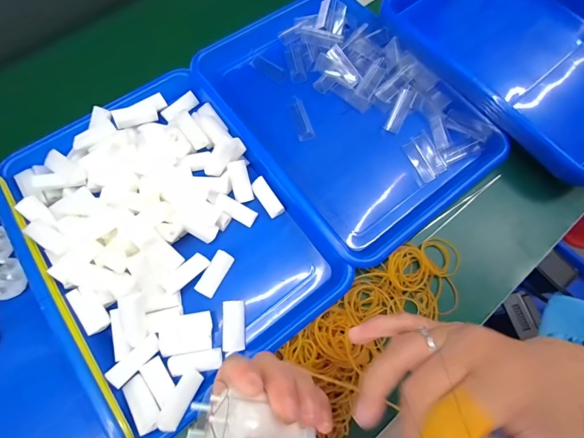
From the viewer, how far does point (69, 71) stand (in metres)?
1.40

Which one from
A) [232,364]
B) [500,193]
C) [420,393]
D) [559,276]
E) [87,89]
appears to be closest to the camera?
[420,393]

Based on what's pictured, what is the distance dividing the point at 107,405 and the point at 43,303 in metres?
0.10

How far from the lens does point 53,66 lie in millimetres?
1351

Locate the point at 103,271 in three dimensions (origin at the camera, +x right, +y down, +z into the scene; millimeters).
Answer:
(-184, 51, 323)

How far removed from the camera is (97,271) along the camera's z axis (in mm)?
319

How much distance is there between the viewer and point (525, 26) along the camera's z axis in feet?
1.47

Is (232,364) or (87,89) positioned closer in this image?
(232,364)

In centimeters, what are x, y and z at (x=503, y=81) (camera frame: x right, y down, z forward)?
(30.8, -20.0, 44.6)

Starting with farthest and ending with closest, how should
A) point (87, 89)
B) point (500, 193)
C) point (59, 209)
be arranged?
1. point (87, 89)
2. point (500, 193)
3. point (59, 209)

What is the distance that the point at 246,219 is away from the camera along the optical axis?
13.84 inches

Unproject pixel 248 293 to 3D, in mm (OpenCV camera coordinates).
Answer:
(-44, 75, 330)

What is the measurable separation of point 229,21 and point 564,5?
1.73 meters

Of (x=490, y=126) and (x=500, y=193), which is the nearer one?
(x=490, y=126)

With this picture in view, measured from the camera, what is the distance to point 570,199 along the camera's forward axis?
1.254 feet

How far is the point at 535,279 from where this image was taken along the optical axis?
0.57 meters

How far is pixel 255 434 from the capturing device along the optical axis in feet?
0.58

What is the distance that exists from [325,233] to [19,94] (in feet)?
5.05

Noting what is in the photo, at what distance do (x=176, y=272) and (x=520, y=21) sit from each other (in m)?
0.58

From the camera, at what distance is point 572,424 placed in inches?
6.34

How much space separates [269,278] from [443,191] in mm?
218

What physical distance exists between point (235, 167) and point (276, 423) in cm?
24.5
